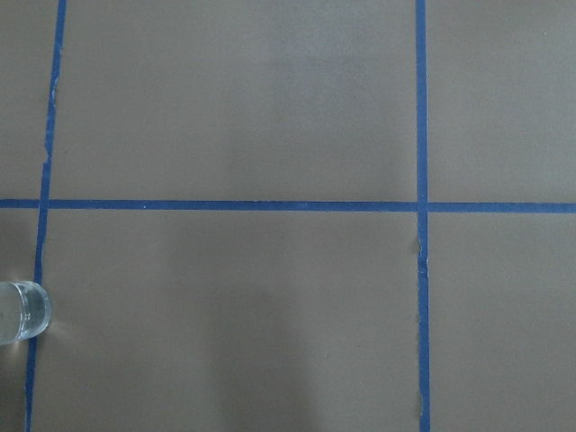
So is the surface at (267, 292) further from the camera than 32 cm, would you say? Yes.
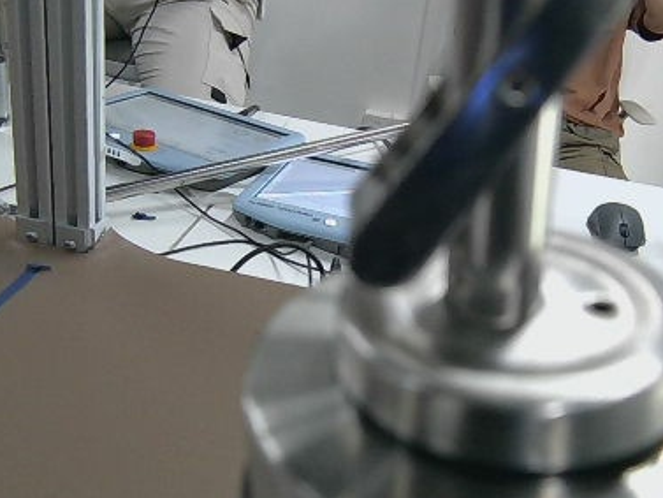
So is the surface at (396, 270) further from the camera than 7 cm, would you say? Yes.
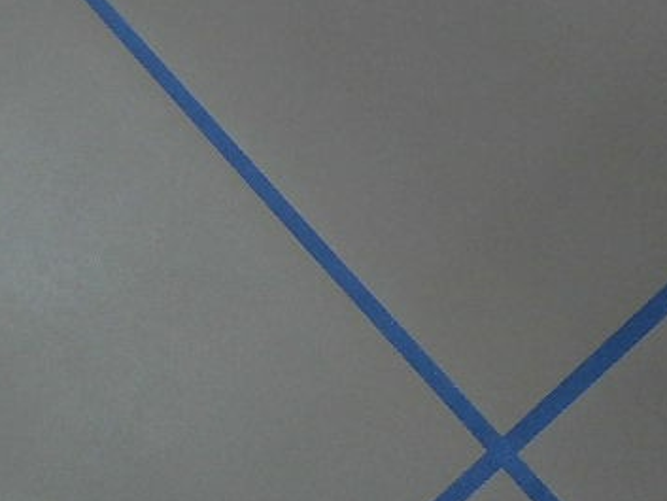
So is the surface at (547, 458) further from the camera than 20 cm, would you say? Yes.
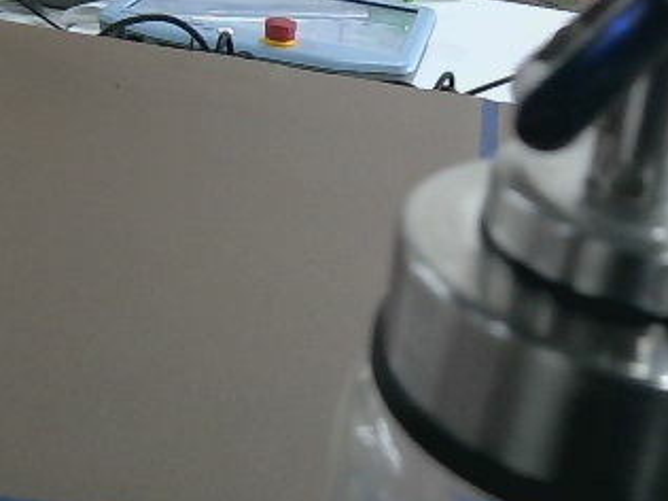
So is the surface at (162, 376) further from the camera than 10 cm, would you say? Yes.
